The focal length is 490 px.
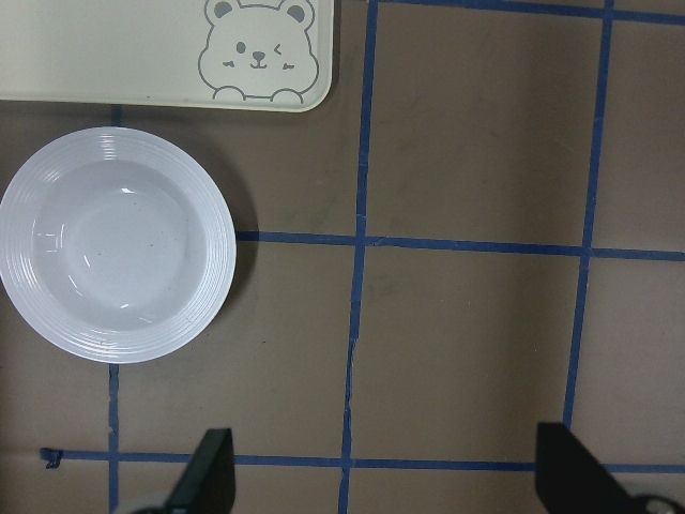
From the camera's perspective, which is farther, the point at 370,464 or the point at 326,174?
the point at 370,464

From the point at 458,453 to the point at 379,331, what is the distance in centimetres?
16.2

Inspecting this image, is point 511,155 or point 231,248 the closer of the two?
point 231,248

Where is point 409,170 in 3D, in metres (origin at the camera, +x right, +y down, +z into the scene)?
(0.061, -0.083, 0.498)

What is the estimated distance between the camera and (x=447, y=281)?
0.513 m

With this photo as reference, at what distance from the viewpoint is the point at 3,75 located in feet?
1.526

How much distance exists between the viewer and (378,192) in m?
0.498

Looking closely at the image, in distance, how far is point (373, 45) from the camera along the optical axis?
482 millimetres

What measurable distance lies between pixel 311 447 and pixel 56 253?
12.68 inches

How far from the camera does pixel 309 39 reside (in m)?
0.477

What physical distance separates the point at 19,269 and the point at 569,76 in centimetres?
56.4

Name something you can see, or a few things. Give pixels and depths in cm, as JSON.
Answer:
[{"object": "white round plate", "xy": [219, 245], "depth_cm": 47.1}]

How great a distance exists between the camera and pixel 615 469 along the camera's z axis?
0.547 metres

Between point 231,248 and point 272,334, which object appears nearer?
point 231,248

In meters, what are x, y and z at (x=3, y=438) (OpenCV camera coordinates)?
(-0.357, 0.191, 0.508)

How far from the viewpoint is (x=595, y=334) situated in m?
0.527

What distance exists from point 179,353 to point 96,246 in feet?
0.439

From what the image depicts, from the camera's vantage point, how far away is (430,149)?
0.496m
